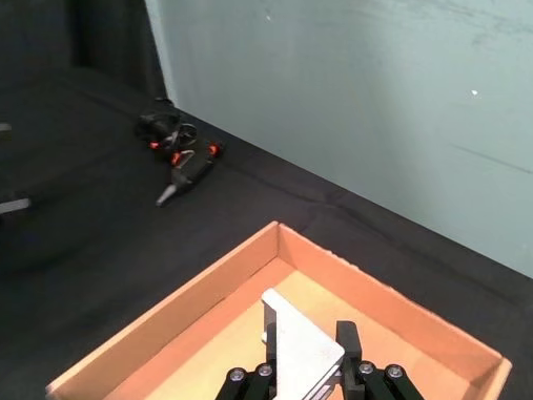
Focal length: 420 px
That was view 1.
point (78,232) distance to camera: 40.4cm
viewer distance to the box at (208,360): 29.9cm
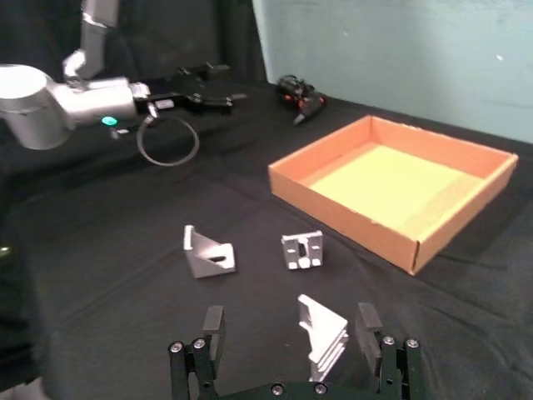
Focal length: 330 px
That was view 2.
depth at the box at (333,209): 33.9cm
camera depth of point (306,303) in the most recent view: 24.1cm
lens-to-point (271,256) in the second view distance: 33.0cm
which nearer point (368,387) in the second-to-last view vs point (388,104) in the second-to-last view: point (368,387) in the second-to-last view
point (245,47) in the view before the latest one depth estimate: 84.4cm
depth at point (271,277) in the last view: 31.0cm
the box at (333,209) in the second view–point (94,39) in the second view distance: 32.1cm
